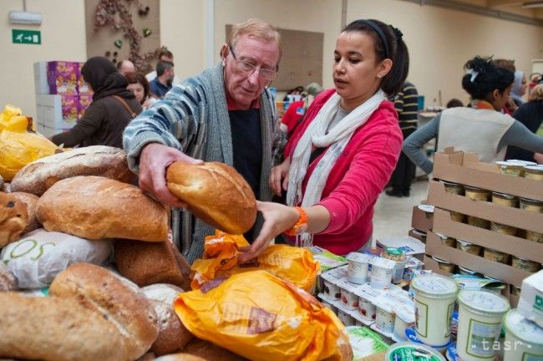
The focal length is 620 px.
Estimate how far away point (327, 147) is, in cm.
209.9
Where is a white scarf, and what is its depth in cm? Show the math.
Pixel: (330, 153)
Opposite edges: (296, 243), (380, 89)
Apparent size = sqrt((380 - 296)**2 + (243 - 89)**2) = 175 px
Physical size ~ 57.8 cm
Depth = focal length * physical size / apparent size = 620 * 57.8 / 175 = 204.8 cm
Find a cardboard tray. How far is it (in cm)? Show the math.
Pixel: (484, 238)
Opposite edges: (433, 225), (542, 255)
Apparent size = sqrt((542 - 433)**2 + (255 - 225)**2) = 113 px
Physical size ~ 33.8 cm
Depth = focal length * physical size / apparent size = 620 * 33.8 / 113 = 185.5 cm
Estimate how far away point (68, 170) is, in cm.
151.2
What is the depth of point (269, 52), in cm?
176.8
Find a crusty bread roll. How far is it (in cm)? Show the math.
Pixel: (102, 211)
Opposite edges: (38, 202), (167, 219)
Apparent size = sqrt((167 - 38)**2 + (219 - 202)**2) = 130 px
Physical size ~ 28.1 cm
Depth = focal length * physical size / apparent size = 620 * 28.1 / 130 = 134.0 cm
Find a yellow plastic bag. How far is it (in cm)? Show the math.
Pixel: (266, 261)
Opposite edges: (195, 260), (319, 266)
Apparent size = sqrt((319 - 195)**2 + (266 - 260)**2) = 124 px
Physical size ~ 29.4 cm
Depth = focal length * physical size / apparent size = 620 * 29.4 / 124 = 147.0 cm
